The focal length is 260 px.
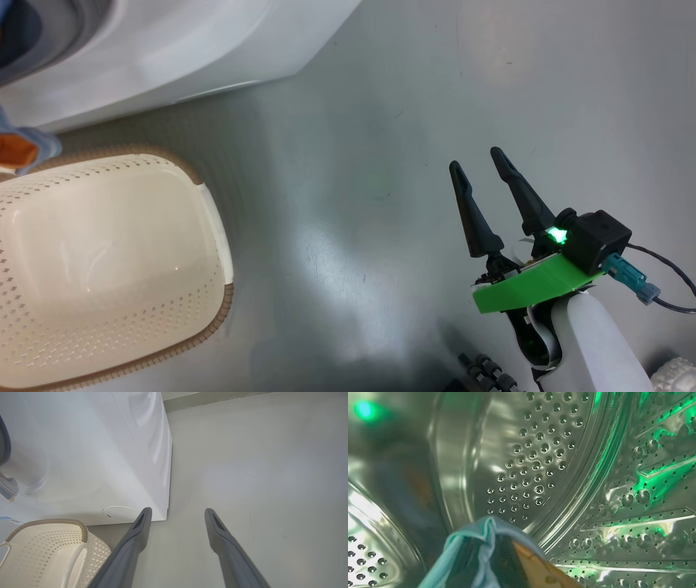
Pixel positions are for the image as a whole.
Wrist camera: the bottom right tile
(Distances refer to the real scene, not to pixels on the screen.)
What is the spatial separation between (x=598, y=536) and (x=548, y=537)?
59 mm

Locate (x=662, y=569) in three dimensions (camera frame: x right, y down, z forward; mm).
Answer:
(122, 70, 242)

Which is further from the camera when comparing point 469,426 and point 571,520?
point 571,520

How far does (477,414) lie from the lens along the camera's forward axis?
0.243 meters

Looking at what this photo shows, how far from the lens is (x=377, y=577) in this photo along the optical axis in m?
0.292

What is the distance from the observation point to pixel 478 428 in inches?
9.86

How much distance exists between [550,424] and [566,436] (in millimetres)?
24

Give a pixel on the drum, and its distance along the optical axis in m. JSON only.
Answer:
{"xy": [536, 407], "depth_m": 0.274}

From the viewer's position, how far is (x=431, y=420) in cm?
22.3

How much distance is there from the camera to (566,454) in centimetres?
30.8

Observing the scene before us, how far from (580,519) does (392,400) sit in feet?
0.777

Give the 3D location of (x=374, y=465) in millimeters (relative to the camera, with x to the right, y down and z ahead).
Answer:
(-133, -22, 224)

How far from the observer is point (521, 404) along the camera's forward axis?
27.6cm

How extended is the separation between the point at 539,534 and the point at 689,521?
0.157m

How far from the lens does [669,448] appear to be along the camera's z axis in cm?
25.7

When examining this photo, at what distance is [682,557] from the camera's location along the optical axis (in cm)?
23.3
